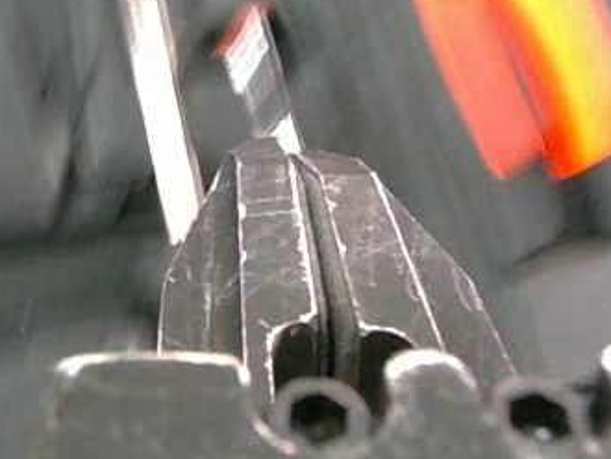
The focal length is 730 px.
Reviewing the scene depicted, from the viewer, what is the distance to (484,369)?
6.4 cm

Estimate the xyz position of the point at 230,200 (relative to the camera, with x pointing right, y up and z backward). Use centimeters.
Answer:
(-0.8, 0.3, -7.8)

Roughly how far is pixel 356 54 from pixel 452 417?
0.413ft

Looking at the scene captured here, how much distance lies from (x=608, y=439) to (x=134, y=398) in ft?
0.109

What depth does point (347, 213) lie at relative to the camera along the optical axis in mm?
76

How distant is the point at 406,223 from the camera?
7.7 centimetres

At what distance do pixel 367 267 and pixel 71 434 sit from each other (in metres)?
0.031

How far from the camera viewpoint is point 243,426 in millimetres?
52

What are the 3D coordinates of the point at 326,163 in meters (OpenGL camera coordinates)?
(0.002, 0.008, -0.085)

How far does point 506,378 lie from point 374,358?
0.036 feet

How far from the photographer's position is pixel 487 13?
193 mm

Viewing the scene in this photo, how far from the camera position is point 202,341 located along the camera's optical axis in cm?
6.4

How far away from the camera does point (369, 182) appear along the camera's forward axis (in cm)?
8.1

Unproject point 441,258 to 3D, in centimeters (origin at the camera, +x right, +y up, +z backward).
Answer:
(1.3, -0.3, -7.3)

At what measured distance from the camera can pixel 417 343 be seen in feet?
0.208

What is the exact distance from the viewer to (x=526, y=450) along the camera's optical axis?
0.053m
